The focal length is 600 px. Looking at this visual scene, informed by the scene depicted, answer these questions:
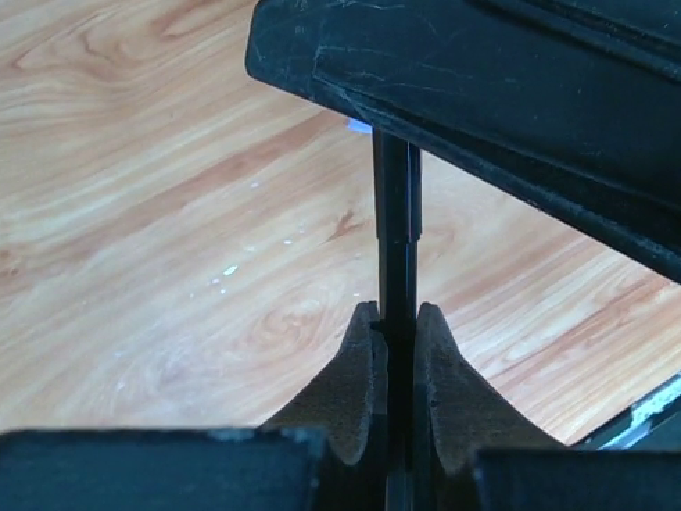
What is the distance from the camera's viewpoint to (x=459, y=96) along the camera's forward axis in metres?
0.081

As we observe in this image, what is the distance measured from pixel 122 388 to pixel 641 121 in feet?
1.146

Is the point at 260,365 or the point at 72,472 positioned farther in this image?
the point at 260,365

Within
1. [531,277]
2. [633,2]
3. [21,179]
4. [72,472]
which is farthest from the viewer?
[531,277]

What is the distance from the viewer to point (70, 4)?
370 mm

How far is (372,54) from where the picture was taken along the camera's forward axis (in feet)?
0.273

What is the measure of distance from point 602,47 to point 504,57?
1.3cm

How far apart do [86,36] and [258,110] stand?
10.8 cm

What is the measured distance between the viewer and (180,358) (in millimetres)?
370

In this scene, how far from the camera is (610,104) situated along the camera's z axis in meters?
0.075

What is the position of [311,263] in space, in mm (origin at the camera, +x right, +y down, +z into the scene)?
(-17, 5, 379)

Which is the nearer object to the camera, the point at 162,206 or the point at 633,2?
the point at 633,2

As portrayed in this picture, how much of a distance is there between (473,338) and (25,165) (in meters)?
0.289

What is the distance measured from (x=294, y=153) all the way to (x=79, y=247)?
13.7 centimetres

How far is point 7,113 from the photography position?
0.365 meters

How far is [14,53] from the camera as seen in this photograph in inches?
14.41

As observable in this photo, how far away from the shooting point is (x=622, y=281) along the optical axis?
39.8 centimetres

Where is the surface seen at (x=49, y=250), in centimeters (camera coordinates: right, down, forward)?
(-16.7, -0.3, 36.5)

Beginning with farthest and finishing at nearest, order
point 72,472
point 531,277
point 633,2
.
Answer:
point 531,277
point 633,2
point 72,472

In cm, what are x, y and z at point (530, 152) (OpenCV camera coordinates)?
(2.7, -1.4, 8.1)

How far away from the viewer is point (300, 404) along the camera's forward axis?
3.44 inches

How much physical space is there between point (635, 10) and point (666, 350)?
0.396 meters

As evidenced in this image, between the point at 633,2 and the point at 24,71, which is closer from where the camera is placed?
the point at 633,2
